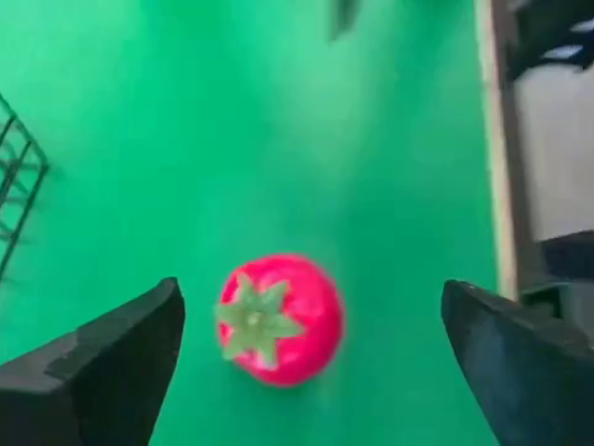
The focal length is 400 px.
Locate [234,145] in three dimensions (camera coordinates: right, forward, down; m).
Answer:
(-0.046, 0.289, -0.056)

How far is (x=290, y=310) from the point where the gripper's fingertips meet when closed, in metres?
0.08

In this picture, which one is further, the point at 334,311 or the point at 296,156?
the point at 296,156

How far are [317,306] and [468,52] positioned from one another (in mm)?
258

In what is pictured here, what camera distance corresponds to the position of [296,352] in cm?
18.3

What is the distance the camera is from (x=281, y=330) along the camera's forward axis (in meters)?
0.18

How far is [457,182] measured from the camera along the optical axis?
0.28m

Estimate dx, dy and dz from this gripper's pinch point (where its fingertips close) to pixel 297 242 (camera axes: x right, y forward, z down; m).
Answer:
(-0.005, 0.154, -0.008)

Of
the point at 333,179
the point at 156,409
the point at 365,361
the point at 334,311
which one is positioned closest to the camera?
the point at 156,409

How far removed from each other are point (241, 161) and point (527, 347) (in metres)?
0.23

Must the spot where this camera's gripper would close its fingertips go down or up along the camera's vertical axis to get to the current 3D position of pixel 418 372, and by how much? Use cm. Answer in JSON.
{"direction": "down", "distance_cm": 6.7}

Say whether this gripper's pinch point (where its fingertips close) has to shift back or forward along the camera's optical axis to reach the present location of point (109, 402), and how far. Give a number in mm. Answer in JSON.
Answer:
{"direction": "back", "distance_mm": 43}

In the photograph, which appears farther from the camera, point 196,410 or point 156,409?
point 196,410

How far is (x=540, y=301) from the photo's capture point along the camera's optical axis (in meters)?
0.24

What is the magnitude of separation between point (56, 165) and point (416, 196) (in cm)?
25.6

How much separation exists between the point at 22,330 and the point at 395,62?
0.33m

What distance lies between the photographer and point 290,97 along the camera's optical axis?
306 mm

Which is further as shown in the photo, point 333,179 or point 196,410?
point 333,179

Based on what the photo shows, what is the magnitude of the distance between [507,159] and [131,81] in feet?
0.95

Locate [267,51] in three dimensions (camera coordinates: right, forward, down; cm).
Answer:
(-2.4, 32.2, -13.8)

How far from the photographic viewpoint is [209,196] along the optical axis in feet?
0.90

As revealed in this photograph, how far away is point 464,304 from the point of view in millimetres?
97

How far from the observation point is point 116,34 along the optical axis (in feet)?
1.07

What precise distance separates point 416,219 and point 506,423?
197mm

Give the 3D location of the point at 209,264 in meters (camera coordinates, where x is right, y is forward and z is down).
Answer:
(-0.057, 0.257, 0.027)

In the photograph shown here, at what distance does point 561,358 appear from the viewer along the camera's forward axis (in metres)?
0.07

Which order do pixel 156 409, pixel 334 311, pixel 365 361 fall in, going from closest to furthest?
pixel 156 409 → pixel 334 311 → pixel 365 361
